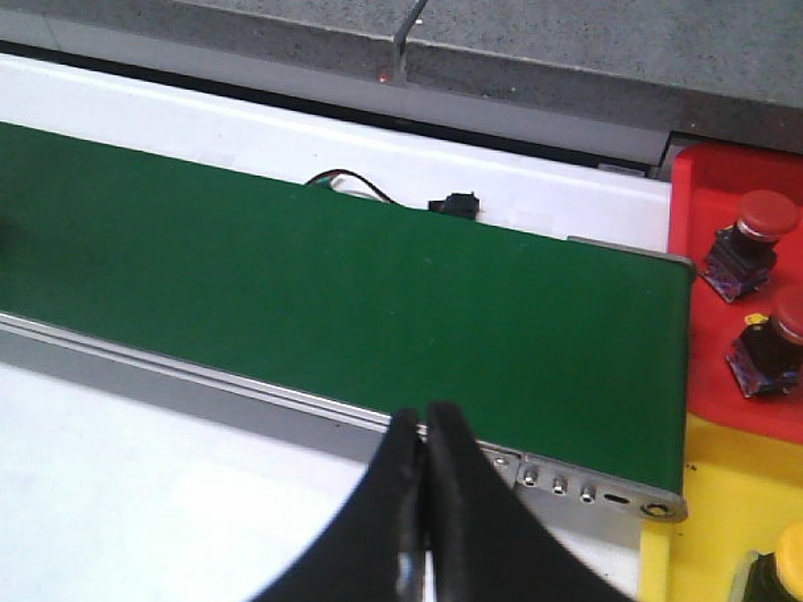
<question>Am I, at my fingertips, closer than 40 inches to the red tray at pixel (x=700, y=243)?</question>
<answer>yes</answer>
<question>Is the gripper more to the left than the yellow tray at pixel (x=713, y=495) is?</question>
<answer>yes</answer>
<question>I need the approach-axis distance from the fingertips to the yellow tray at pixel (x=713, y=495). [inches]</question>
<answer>about 8.3 inches</answer>
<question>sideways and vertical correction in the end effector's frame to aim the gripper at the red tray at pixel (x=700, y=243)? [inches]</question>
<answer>right 8.3 inches; down 3.1 inches</answer>
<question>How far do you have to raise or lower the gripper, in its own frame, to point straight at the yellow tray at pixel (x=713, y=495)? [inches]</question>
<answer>down 6.9 inches</answer>
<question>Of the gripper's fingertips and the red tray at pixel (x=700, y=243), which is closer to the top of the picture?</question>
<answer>the red tray at pixel (x=700, y=243)</answer>
